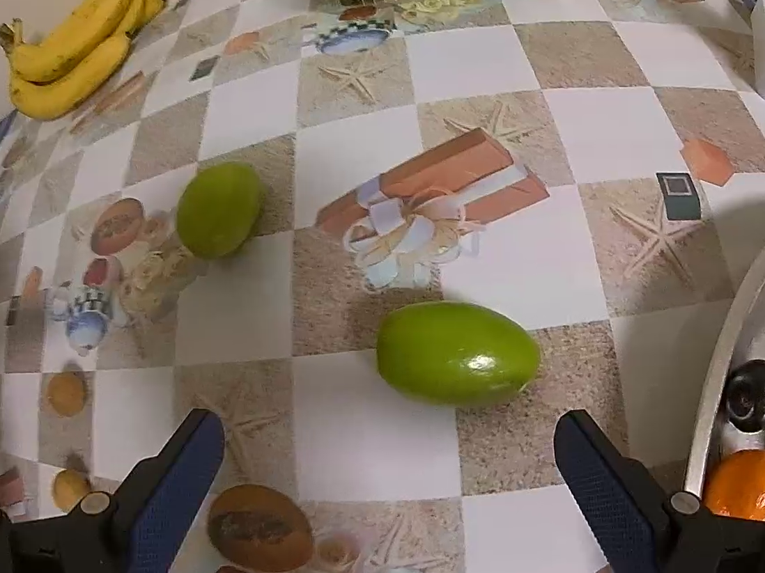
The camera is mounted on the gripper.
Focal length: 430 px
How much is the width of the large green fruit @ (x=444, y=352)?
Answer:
3.4 centimeters
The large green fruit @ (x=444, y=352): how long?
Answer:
5.5 centimeters
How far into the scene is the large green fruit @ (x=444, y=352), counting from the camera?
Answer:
13.4 centimeters
